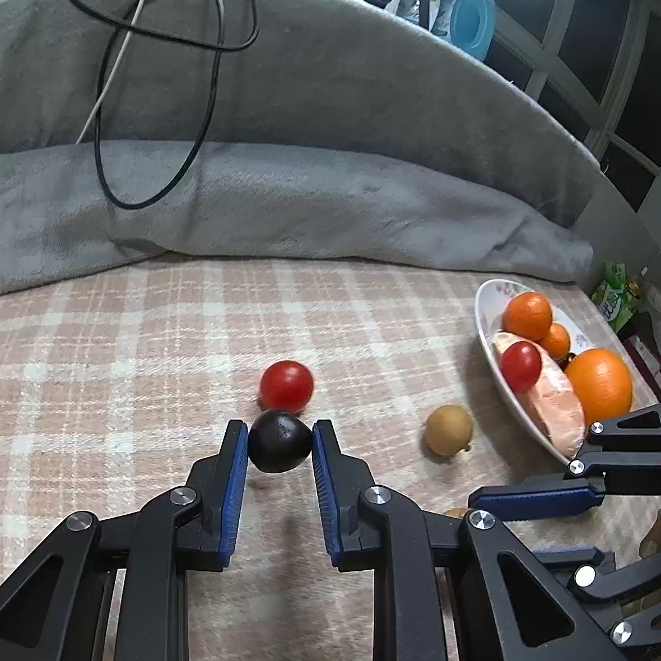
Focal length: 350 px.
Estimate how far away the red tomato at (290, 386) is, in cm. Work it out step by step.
Real size ~ 2.5 cm
Edges: (259, 382), (313, 390)
Size in pixels = sqrt((313 - 259)**2 + (390 - 382)**2) = 55 px
Distance from the camera = focal length * real size / size in pixels = 350 * 2.5 / 55 = 15.9 cm
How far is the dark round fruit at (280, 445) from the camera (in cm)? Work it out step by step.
Real size ~ 2.3 cm
Edges: (280, 410), (280, 473)
Size in pixels = 473 - 410 = 63 px
Distance from the camera = focal length * real size / size in pixels = 350 * 2.3 / 63 = 12.8 cm
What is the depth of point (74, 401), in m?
0.142
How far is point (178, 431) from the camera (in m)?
0.147
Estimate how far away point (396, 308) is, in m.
0.239
